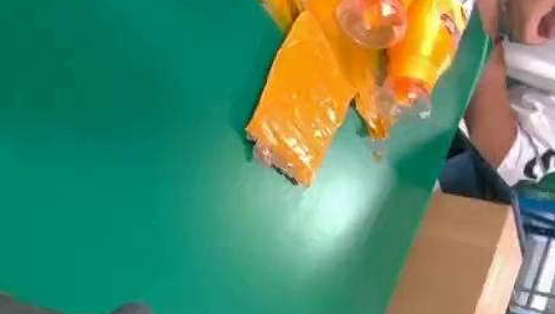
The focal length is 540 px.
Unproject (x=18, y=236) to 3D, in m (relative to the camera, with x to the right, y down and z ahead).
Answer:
(-0.146, 0.044, 0.286)

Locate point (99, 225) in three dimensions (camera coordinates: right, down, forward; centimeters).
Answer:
(-11.5, 4.4, 33.6)

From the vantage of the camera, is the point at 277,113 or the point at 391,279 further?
the point at 391,279

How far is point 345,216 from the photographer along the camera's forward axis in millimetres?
614

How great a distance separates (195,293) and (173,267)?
40 mm

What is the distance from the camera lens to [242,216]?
46.4 cm

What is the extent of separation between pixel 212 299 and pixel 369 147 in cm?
27.7

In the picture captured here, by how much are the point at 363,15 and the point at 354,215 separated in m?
0.241

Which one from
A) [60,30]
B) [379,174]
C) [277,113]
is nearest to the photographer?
[60,30]

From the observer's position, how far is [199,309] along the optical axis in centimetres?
43.3

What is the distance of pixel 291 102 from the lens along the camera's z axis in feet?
1.568

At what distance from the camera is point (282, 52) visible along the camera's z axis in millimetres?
460

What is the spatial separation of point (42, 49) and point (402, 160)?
519mm

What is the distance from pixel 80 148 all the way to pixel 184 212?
0.360 ft

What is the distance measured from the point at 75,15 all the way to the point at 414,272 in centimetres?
61.5

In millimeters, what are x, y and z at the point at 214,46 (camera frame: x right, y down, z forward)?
(-48, -81, 404)

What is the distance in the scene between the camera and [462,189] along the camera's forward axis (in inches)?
33.18

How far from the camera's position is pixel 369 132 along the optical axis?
62.2 centimetres

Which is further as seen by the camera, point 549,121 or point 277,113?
point 549,121

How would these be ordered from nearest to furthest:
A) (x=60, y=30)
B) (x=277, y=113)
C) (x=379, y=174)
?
(x=60, y=30), (x=277, y=113), (x=379, y=174)

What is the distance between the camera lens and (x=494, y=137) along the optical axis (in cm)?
87.5

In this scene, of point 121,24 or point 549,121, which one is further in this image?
point 549,121

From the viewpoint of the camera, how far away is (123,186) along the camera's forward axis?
348mm
